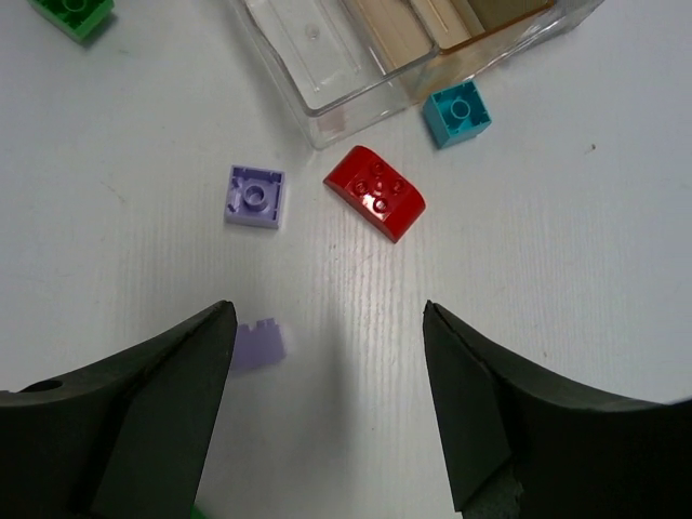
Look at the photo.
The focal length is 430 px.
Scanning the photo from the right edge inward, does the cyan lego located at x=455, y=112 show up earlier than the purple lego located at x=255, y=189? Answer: Yes.
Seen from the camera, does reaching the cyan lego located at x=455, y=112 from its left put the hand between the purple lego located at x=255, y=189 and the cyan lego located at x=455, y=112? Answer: Yes.
